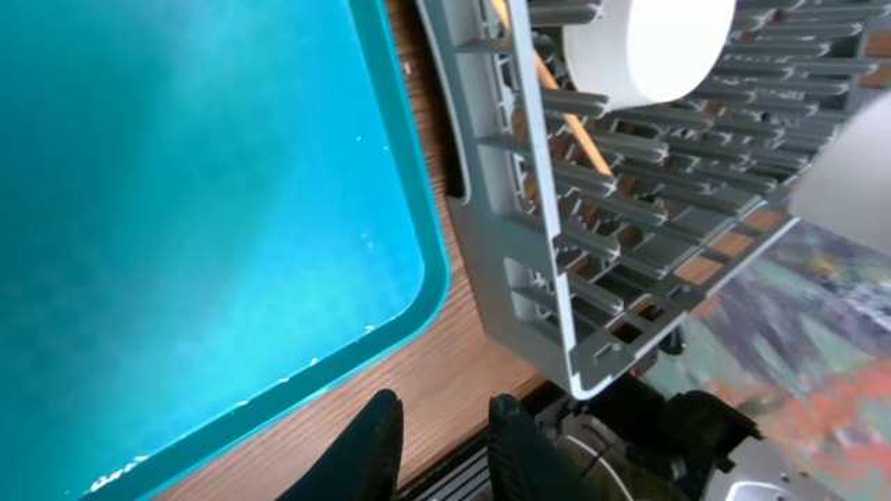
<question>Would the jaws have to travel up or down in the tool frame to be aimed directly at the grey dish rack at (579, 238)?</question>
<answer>Down</answer>
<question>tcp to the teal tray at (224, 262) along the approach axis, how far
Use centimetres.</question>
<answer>16.3 cm</answer>
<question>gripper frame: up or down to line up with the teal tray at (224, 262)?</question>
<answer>Down</answer>
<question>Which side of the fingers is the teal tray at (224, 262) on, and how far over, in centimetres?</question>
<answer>13.0 cm left</answer>
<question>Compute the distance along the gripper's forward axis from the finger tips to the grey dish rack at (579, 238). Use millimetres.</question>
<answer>230 mm</answer>
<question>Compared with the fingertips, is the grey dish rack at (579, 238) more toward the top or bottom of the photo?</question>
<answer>Top</answer>
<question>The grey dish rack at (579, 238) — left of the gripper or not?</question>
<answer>No</answer>
